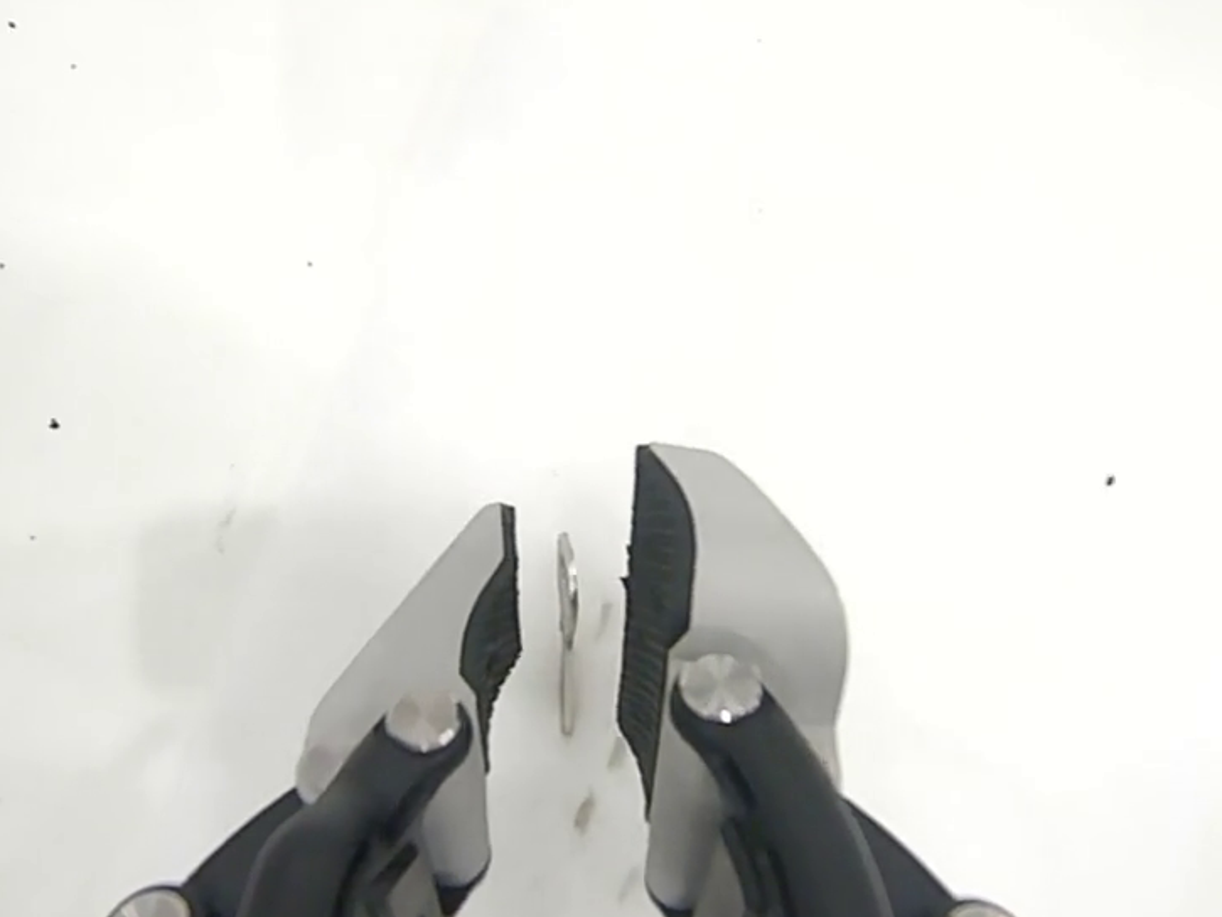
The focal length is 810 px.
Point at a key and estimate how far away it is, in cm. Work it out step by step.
Location: (568, 636)
Endpoints: (568, 535), (568, 735)
Span in pixels = 735 - 535 = 200 px
Real span ~ 3.7 cm
Distance = focal length * real span / span in pixels = 810 * 3.7 / 200 = 15.0 cm
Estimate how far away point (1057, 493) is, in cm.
15.1
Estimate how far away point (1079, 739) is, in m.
0.149
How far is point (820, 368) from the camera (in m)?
0.153
